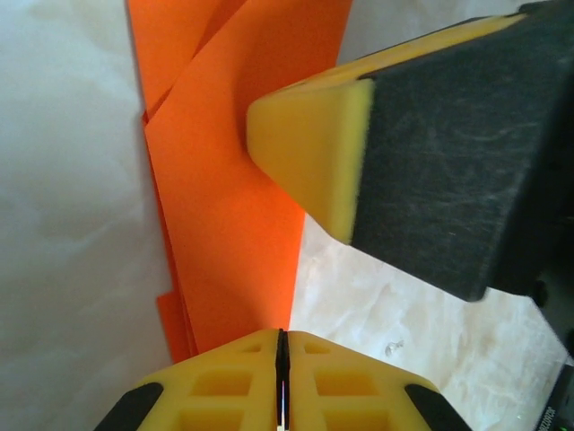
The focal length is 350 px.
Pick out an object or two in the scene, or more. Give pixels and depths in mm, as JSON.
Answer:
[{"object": "paper", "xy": [234, 207], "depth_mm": 98}]

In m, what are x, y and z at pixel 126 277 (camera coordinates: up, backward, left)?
(-0.014, -0.082, 0.036)

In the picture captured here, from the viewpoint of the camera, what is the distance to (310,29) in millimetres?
111

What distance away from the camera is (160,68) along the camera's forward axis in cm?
8.3

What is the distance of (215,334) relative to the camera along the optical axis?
0.097 metres

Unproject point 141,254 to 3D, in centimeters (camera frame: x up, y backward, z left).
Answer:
(-0.9, -8.4, 3.3)

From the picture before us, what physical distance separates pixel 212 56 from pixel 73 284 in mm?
64

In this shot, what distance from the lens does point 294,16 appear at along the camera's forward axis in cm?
10.6

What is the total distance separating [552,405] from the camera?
355mm

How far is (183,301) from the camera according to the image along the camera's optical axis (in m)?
0.091

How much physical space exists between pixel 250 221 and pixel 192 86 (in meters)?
0.039

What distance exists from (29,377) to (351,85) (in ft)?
0.280

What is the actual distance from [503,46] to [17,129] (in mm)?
87

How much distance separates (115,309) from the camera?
81mm

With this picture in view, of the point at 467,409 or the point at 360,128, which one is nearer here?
the point at 360,128

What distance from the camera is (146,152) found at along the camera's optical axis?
0.083m

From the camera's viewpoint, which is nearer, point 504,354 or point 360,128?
point 360,128
